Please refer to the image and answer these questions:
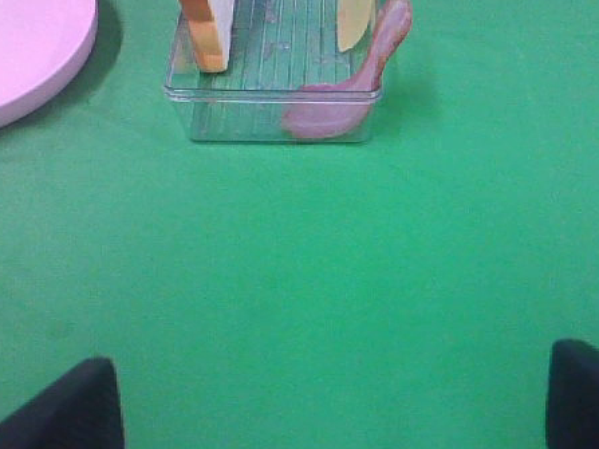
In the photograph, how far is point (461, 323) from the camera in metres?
0.354

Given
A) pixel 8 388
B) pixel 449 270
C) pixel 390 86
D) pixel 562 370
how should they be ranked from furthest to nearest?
pixel 390 86, pixel 449 270, pixel 8 388, pixel 562 370

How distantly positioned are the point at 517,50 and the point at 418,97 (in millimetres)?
88

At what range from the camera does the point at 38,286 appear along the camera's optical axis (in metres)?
0.377

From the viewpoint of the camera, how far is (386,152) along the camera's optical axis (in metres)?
0.426

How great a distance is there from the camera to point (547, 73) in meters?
0.463

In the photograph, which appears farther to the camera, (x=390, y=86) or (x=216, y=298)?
(x=390, y=86)

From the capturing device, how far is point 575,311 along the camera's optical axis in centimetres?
35.5

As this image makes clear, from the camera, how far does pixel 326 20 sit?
1.651ft

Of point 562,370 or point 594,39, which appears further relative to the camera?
point 594,39

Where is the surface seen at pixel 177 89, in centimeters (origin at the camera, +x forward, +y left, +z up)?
(39.7, 7.1, 7.9)

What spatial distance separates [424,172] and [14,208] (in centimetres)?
24.8

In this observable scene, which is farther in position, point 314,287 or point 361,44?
point 361,44

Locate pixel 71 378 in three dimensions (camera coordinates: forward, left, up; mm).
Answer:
(107, 35, -24)

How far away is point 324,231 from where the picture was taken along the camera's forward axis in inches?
15.40

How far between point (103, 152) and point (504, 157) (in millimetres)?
254

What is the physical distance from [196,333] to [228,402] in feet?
0.140

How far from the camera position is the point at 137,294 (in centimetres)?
37.2

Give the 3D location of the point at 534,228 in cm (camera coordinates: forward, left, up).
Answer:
(38.7, -13.7, -0.2)

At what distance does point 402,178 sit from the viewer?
16.23 inches

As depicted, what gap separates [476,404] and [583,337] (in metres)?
0.071

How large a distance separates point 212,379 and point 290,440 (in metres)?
0.050

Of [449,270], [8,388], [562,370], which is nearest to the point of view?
[562,370]
